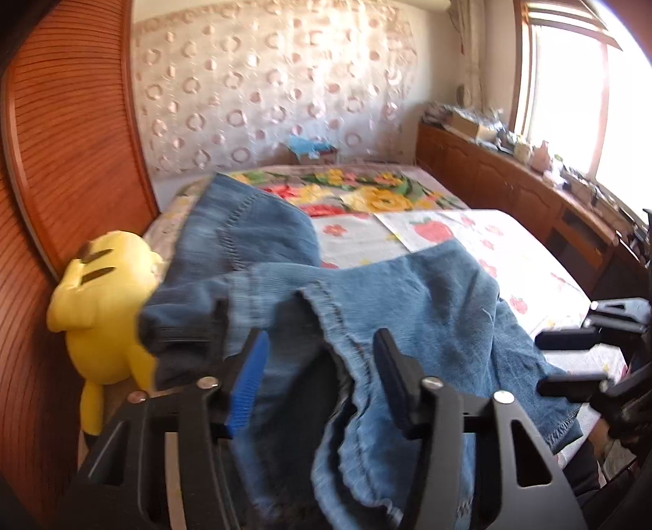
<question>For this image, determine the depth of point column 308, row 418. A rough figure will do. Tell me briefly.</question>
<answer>Close to 125 mm.</answer>
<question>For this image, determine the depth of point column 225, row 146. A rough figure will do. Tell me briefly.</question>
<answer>Close to 1676 mm.</answer>
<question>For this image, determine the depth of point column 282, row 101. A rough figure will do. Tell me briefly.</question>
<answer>Close to 1551 mm.</answer>
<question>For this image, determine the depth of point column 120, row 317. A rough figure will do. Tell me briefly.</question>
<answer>Close to 331 mm.</answer>
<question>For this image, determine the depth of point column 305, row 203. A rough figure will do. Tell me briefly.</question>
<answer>Close to 1019 mm.</answer>
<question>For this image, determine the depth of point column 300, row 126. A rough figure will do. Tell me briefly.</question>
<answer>Close to 1713 mm.</answer>
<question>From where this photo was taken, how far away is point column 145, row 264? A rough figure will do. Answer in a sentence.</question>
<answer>The camera is 485 mm from point column 145, row 264.</answer>
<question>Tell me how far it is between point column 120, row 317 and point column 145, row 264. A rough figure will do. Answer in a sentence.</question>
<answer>I get 192 mm.</answer>
